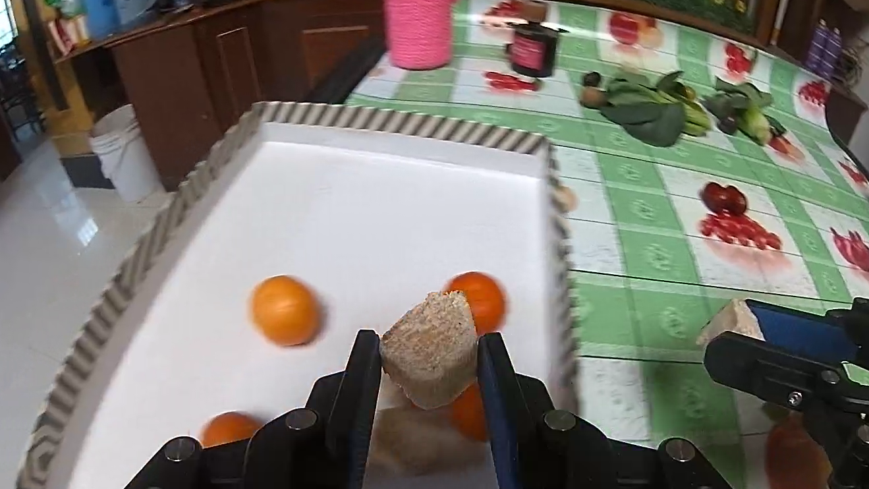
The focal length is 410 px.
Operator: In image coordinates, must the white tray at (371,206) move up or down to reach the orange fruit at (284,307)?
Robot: down
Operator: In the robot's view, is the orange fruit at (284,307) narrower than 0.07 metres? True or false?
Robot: true
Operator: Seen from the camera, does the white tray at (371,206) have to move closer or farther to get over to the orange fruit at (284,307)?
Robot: closer
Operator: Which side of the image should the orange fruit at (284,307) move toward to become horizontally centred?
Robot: right
